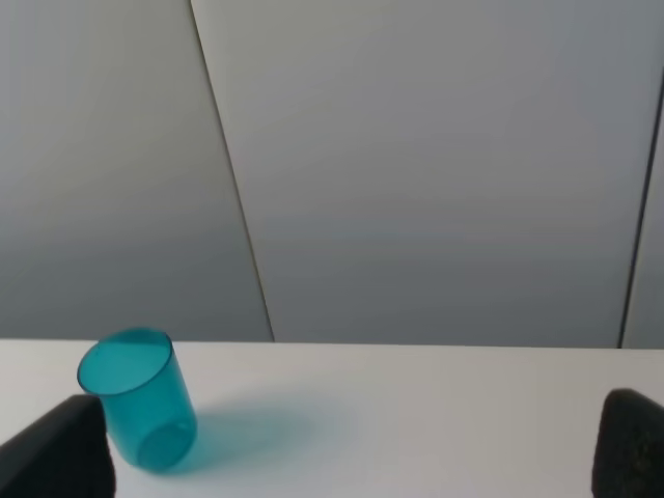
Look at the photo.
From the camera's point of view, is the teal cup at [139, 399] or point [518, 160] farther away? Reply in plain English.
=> Looking at point [518, 160] and the teal cup at [139, 399], the one further back is point [518, 160].
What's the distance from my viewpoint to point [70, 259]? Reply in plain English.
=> The z-distance from the camera to point [70, 259] is 79.4 centimetres.
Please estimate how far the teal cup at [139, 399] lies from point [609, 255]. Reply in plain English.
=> The Euclidean distance from the teal cup at [139, 399] to point [609, 255] measures 48.2 centimetres.
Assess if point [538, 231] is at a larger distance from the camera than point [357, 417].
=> Yes.
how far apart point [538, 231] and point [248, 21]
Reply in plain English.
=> The 3D distance between point [538, 231] and point [248, 21] comes to 35.4 centimetres.
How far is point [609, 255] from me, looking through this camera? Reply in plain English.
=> The depth at point [609, 255] is 66.1 centimetres.
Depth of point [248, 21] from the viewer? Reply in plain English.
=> From the lens, point [248, 21] is about 57.0 centimetres away.
